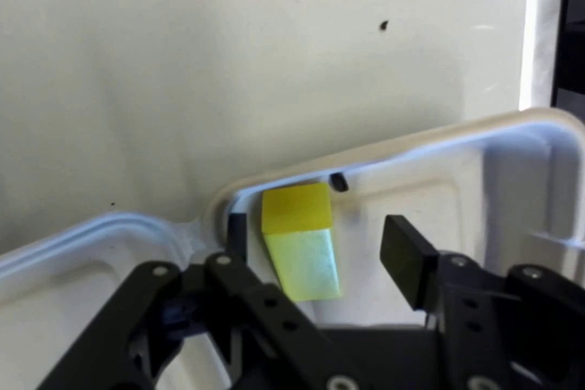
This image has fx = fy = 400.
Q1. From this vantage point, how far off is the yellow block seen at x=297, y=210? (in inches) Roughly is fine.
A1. Its depth is about 7 in.

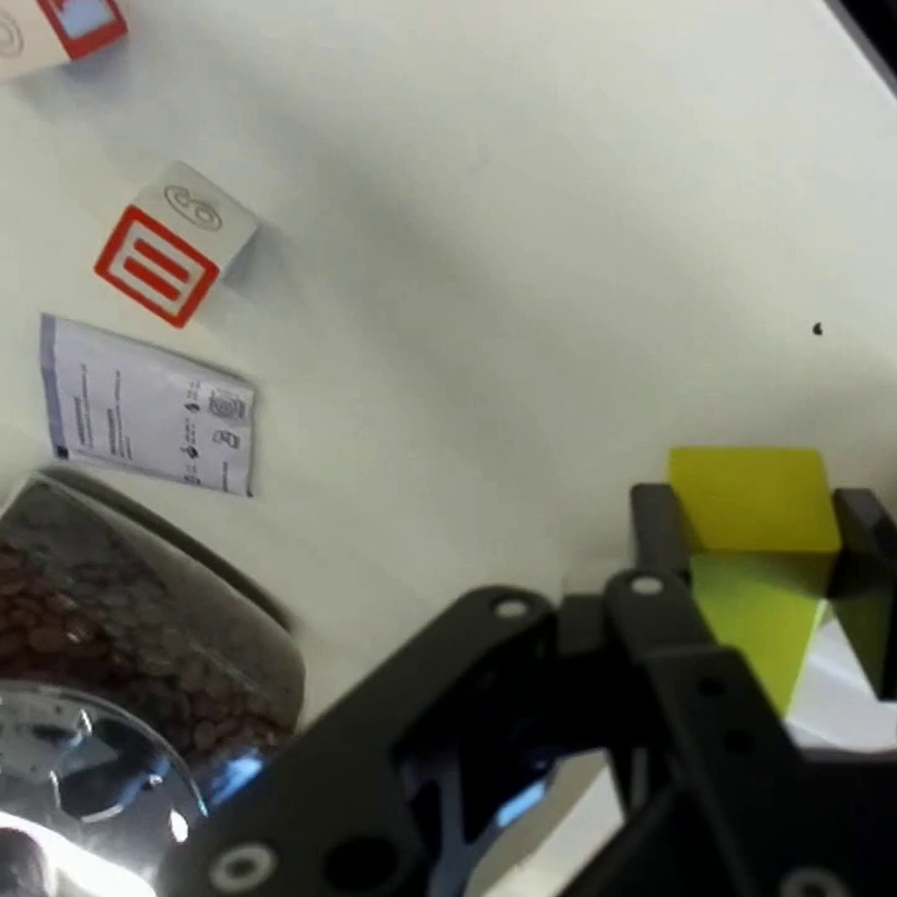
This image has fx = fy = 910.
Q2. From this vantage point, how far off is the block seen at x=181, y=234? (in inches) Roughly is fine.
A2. Its depth is about 10 in.

